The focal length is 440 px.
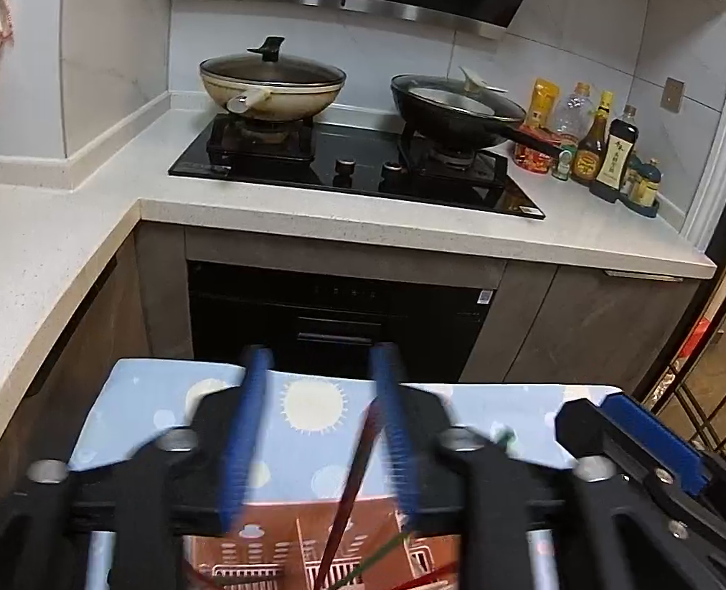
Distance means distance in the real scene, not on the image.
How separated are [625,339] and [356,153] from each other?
0.820 meters

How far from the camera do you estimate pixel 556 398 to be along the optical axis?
0.524 m

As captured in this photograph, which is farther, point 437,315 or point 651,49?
point 651,49

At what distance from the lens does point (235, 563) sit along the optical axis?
281mm

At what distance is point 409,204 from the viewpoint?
2.632 ft

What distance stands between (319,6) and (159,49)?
1.445 feet

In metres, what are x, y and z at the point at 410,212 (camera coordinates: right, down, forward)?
(0.086, -0.147, 0.778)

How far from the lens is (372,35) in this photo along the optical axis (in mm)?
1034

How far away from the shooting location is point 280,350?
0.898 meters

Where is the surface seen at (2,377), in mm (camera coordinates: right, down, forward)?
(-345, 95, 320)

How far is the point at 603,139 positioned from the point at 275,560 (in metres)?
1.218

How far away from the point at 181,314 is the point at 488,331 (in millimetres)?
632

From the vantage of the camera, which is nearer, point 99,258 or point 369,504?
point 369,504

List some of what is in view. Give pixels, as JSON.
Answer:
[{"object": "red chopstick", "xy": [349, 500]}]

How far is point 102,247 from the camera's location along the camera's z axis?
536mm

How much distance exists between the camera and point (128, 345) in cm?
72.1

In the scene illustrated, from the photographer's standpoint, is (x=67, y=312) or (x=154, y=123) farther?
(x=154, y=123)

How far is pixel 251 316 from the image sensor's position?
0.841m
